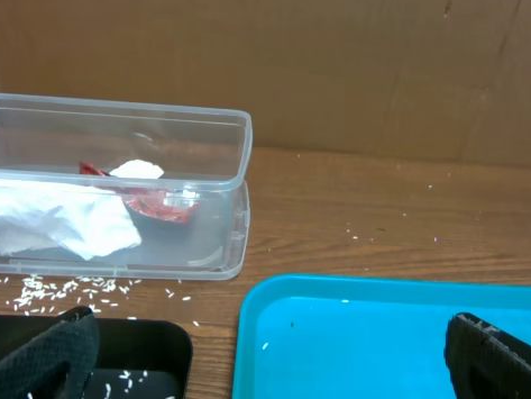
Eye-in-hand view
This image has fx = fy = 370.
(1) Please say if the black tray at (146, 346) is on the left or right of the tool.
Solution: Left.
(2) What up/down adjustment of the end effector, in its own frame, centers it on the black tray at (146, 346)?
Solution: Down 12.6cm.
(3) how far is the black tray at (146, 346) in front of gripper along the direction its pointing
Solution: Around 10.5cm.
